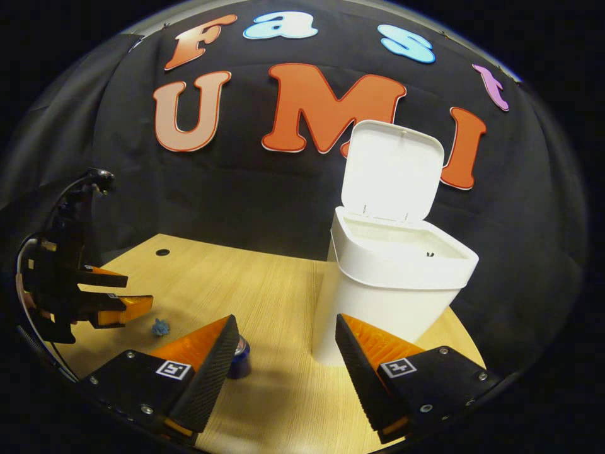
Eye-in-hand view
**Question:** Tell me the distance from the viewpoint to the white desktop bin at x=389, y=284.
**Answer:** The white desktop bin at x=389, y=284 sits about 18.9 centimeters away.

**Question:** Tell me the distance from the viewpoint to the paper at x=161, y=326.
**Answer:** The paper at x=161, y=326 sits about 30.4 centimeters away.

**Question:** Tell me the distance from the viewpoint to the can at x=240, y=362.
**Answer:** The can at x=240, y=362 sits about 21.1 centimeters away.

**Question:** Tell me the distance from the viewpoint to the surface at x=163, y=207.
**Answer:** The surface at x=163, y=207 sits about 63.5 centimeters away.

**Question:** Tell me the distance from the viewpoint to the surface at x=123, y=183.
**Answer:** The surface at x=123, y=183 sits about 53.7 centimeters away.

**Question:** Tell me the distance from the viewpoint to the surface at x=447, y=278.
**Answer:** The surface at x=447, y=278 sits about 18.1 centimeters away.

